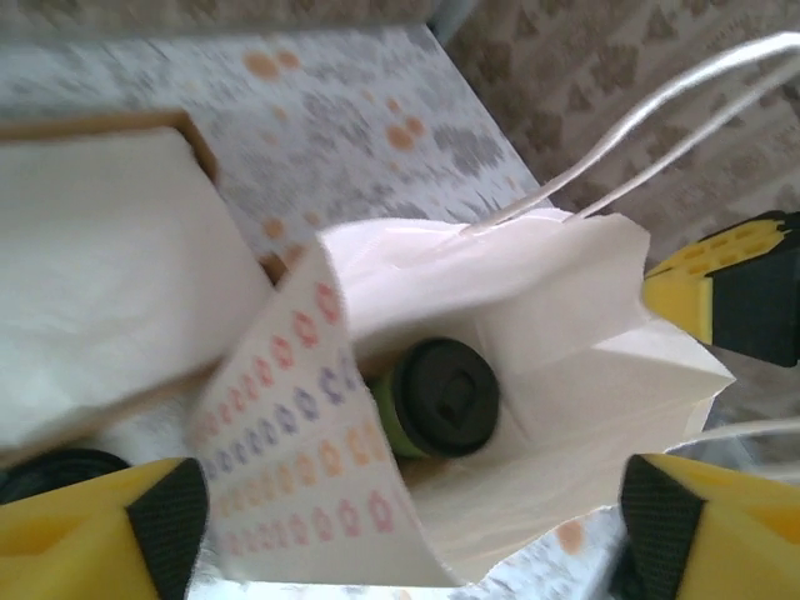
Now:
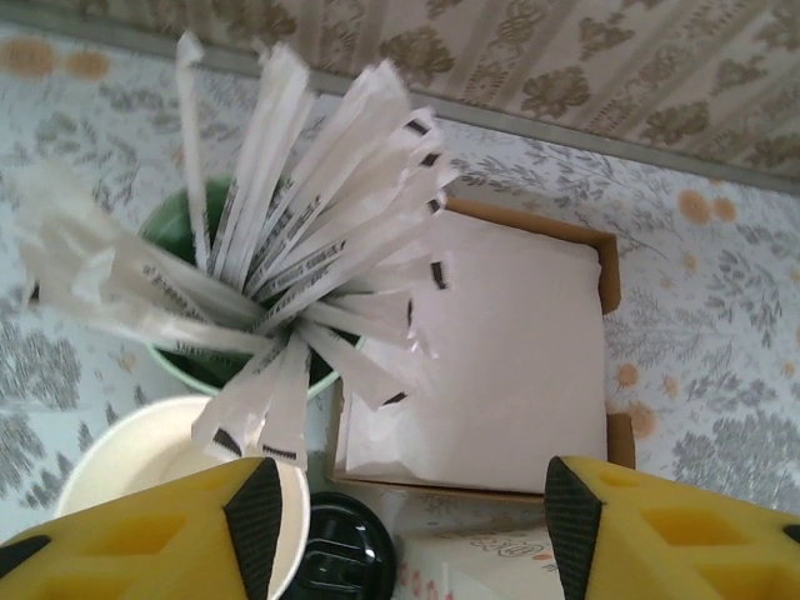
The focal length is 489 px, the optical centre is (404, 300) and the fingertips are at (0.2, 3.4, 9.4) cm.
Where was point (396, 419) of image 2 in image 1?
[47, 371]
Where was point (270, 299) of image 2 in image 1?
out of view
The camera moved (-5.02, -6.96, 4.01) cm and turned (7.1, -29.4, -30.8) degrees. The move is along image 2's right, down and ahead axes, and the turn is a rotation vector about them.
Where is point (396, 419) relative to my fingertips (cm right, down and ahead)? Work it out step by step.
Same point in image 1: (47, 371)
Lens distortion: small
Without the rotation = (47, 371) rotated by (-7.1, 29.4, 30.8) degrees = (333, 313)
Parallax in y = 313 − 419 = -106 px
Pixels from centre = 313 − 300 = 13 px
Depth = (focal length × move down − pixels from centre × move ahead) / parallax = (489 × (-6.96) − 13 × 4.01) / (-106) = (-3403.44 − 52.13) / (-106) = -3455.57 / (-106) = 32.6 cm
Right of the camera = (x − centre x) × depth / focal length = (396 − 404) × 32.6 / 489 = -0.5 cm
Down from the camera = (y − centre y) × depth / focal length = (419 − 300) × 32.6 / 489 = 7.9 cm
From the fingertips = (right, down, depth) − fingertips = (-0.5, 7.9, 32.6) − (0.2, 3.4, 9.4) = (-0.7, 4.5, 23.2) cm
Between the fingers? no
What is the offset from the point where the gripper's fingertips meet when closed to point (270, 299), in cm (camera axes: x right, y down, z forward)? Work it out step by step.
Same point in image 1: out of view, so can't triangulate
Estimated depth ≈ 26.6 cm
Right of the camera = (x − centre x) × depth / focal length = (270 − 404) × 26.6 / 489 = -7.3 cm
Down from the camera = (y − centre y) × depth / focal length = (299 − 300) × 26.6 / 489 = -0.1 cm
From the fingertips = (right, down, depth) − fingertips = (-7.3, -0.1, 26.6) − (0.2, 3.4, 9.4) = (-7.5, -3.5, 17.2) cm
Between the fingers? no
